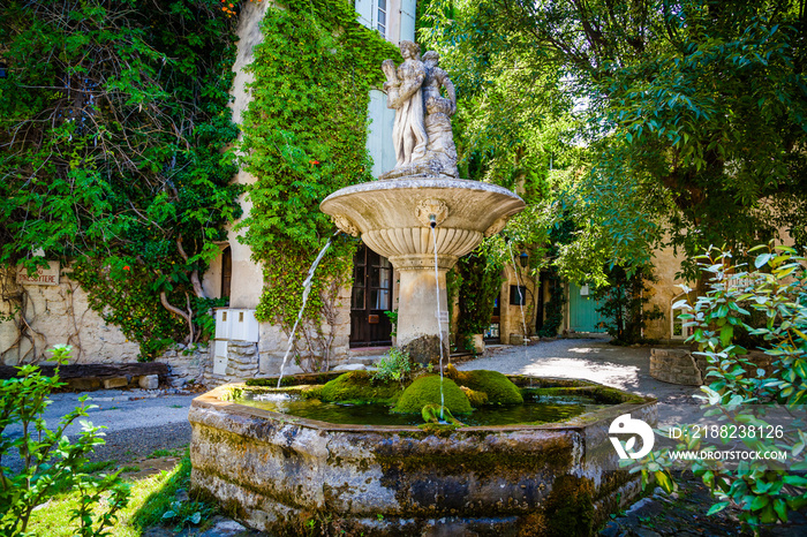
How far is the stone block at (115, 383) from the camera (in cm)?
692.2
